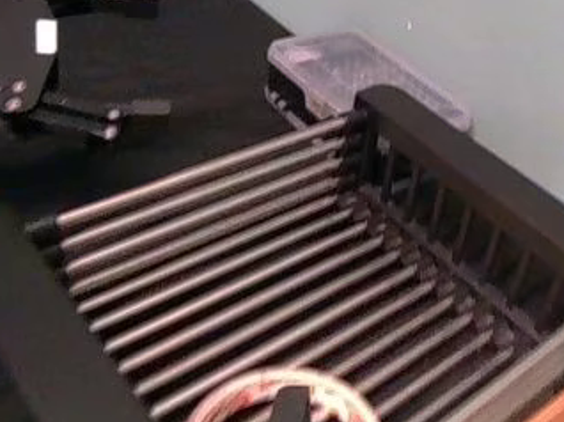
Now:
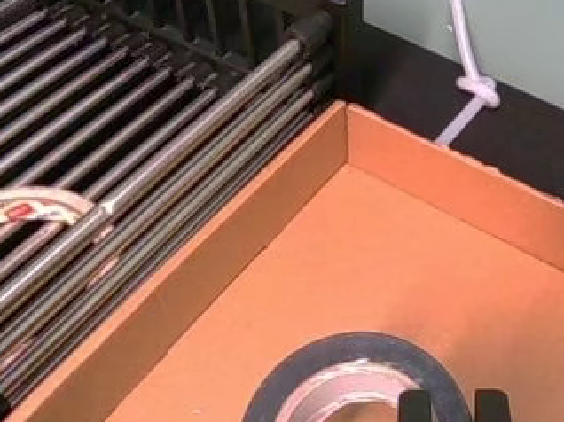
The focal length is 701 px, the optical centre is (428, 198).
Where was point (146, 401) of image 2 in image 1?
out of view
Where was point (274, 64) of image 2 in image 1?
[560, 337]
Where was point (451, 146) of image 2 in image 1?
out of view
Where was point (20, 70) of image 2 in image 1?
[310, 249]
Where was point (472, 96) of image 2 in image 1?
out of view
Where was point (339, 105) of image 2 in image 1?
out of view
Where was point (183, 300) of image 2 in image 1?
out of view
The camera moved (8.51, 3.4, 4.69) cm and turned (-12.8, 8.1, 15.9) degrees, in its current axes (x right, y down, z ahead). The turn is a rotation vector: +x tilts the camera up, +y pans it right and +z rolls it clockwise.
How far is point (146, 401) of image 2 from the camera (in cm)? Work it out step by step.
Match in image 1: out of view, so can't triangulate
Depth ≈ 26.9 cm
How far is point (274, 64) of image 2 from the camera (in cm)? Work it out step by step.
Match in image 1: (560, 337)
Lens distortion: small
Without the rotation = (560, 337) rotated by (12.8, -8.1, -15.9) degrees = (470, 153)
Parallax in x = 470 − 274 = 196 px
Pixels from centre = 470 − 428 = 42 px
Depth = (focal length × move right − pixels from centre × move ahead) ÷ parallax = (701 × 8.51 − 42 × 4.69) ÷ 196 = (5965.51 − 196.98) ÷ 196 = 5768.53 ÷ 196 = 29.4 cm
